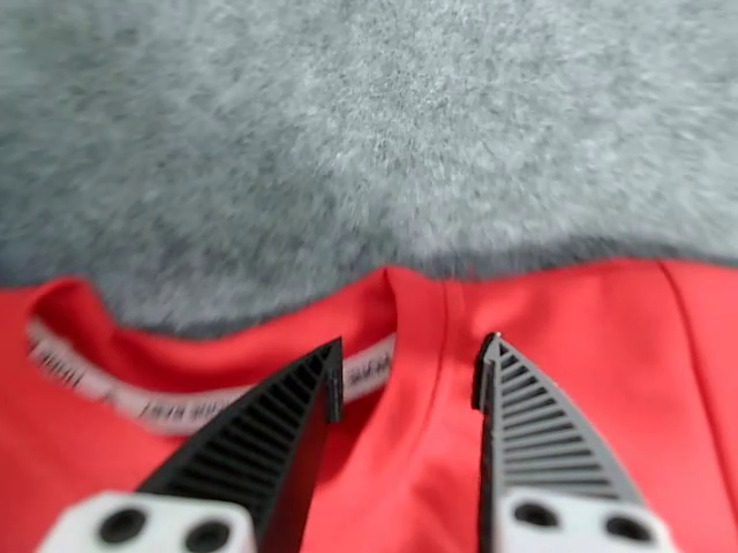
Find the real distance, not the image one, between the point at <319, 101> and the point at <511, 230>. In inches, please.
2.6 in
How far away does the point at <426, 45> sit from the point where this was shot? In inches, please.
5.7 in
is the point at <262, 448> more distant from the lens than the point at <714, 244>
no
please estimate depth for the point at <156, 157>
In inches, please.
5.9 in
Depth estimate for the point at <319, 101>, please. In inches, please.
5.8 in
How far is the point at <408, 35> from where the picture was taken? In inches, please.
5.7 in
